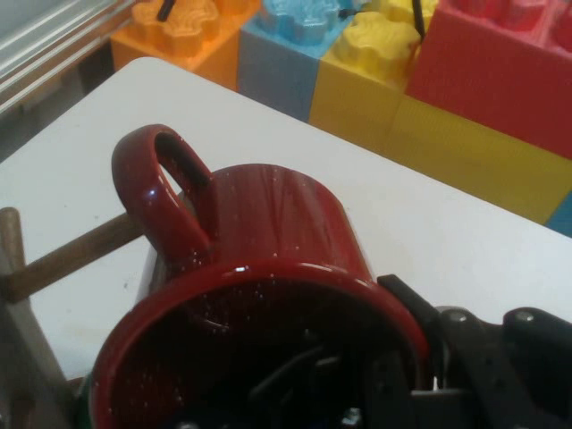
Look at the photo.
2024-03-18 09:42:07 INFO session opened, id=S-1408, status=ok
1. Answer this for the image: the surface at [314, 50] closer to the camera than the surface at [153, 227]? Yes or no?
no
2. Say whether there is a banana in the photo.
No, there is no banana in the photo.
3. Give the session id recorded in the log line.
The session id is S-1408.
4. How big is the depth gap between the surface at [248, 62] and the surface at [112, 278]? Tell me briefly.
About 53.2cm further away.
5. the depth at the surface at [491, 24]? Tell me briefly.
78.2cm or so.
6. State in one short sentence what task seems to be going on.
A gripper seems to be handling a red mug near a wooden rack.
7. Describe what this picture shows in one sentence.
A shiny red mug is tipped with its opening toward a dark gripper, beside wooden rods on a white surface with large colorful toy-style bricks behind it.
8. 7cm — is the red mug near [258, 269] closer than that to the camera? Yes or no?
no
